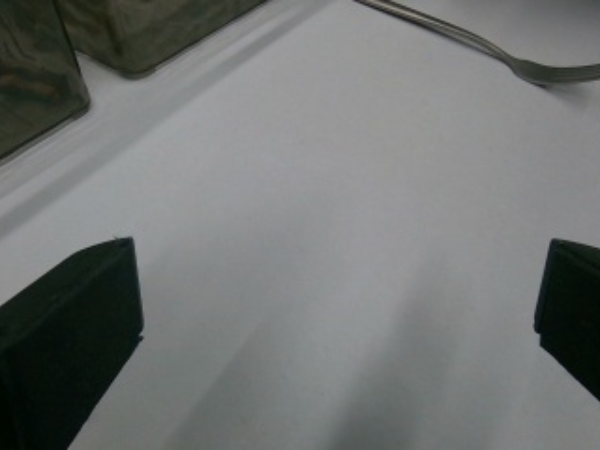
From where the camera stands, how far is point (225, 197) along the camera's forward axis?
171 millimetres

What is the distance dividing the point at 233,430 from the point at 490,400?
82 mm

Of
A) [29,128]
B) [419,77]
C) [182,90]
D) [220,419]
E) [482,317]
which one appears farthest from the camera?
[419,77]

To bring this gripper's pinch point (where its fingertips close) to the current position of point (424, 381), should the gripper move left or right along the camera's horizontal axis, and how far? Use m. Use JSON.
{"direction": "right", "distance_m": 0.031}

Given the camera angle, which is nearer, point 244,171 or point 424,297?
point 424,297

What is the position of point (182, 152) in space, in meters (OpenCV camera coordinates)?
(-0.053, -0.033, 0.183)

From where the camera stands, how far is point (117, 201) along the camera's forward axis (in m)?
0.164

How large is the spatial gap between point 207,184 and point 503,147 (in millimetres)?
148

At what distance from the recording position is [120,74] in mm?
211

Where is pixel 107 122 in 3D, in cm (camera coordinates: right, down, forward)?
(-9.0, -4.8, 19.1)

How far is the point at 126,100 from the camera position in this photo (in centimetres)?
20.2

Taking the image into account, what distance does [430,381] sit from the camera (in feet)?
0.436

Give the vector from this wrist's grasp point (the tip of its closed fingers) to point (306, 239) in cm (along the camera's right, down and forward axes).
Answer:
(-0.8, -0.2, 4.8)

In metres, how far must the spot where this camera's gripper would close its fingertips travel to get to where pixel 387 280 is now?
0.048

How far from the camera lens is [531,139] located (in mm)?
211

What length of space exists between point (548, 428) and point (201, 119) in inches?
7.30

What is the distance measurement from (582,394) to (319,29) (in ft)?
0.768

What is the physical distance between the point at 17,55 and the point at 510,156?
8.64 inches

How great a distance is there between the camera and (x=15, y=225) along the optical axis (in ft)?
0.504

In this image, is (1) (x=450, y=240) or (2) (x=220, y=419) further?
(1) (x=450, y=240)

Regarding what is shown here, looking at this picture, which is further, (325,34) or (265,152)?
(325,34)

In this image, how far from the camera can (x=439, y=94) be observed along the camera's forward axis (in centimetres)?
22.7

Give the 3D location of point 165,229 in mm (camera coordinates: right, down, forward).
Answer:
(-52, 2, 159)

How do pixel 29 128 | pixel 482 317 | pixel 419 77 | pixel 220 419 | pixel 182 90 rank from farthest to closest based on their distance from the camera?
pixel 419 77, pixel 182 90, pixel 29 128, pixel 482 317, pixel 220 419

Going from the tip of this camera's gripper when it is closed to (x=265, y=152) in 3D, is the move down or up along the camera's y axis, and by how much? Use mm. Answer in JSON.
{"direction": "up", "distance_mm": 41}

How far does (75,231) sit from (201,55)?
127 millimetres

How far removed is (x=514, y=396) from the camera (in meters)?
0.132
